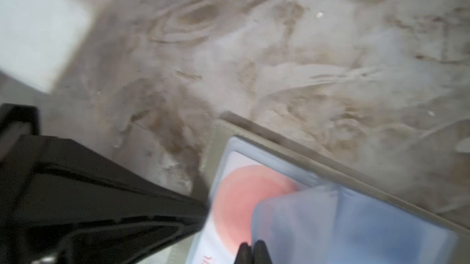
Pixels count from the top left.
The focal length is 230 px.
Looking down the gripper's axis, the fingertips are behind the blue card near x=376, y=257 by 15 mm.
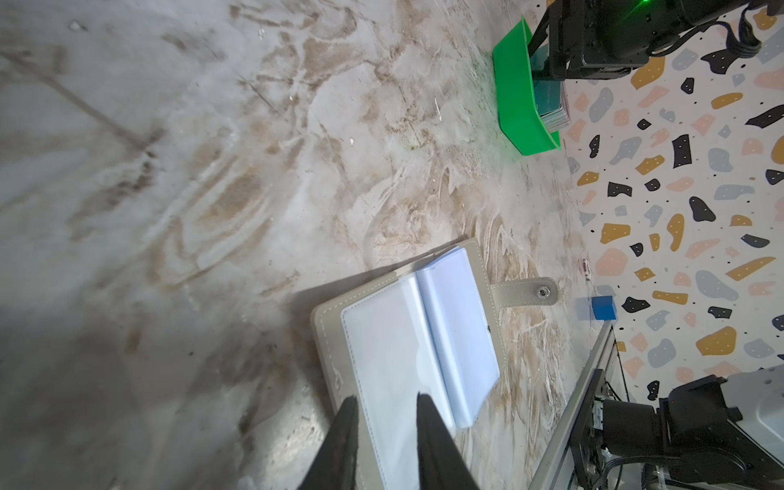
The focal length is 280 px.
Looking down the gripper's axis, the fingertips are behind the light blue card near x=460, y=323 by 82 mm.
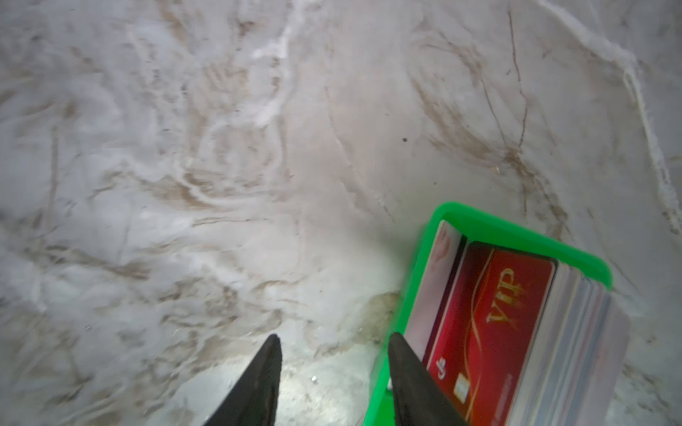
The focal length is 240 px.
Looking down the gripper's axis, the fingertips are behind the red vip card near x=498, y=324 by 23 mm.
